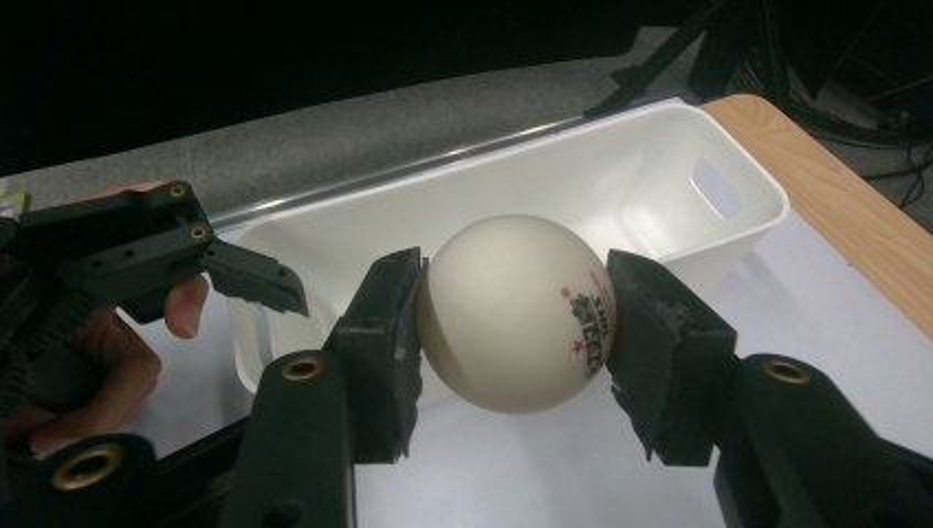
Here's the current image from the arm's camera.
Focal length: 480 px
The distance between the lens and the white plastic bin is 0.322m.
